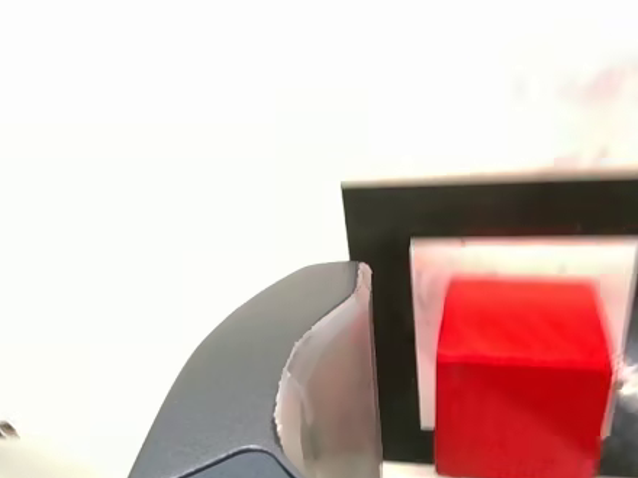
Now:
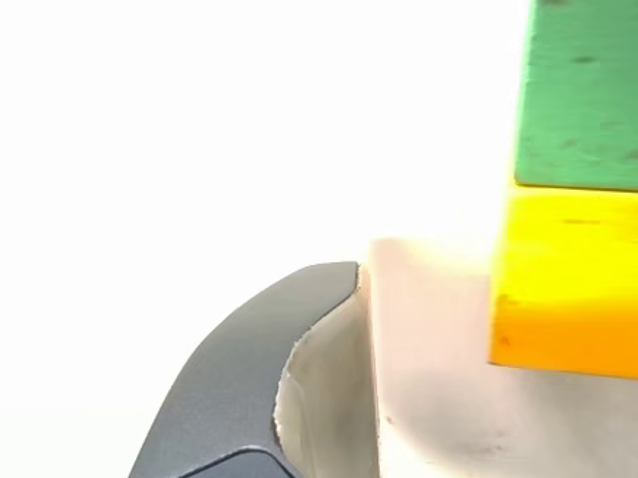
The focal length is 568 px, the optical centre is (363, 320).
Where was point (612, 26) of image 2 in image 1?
out of view
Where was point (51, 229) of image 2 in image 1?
out of view
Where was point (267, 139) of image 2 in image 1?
out of view
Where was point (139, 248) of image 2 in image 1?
out of view
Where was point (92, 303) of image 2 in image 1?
out of view
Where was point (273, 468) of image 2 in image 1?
on the gripper
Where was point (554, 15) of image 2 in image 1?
out of view
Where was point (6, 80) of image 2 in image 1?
out of view
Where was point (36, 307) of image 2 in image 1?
out of view
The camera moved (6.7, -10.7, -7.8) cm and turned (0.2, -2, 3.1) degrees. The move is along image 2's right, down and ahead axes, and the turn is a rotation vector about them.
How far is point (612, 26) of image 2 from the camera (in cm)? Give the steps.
In image 1: out of view, so can't triangulate
Depth by eye ≈ 8.6 cm
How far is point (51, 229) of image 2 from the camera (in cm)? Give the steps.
In image 1: out of view, so can't triangulate
Depth by eye ≈ 17.8 cm
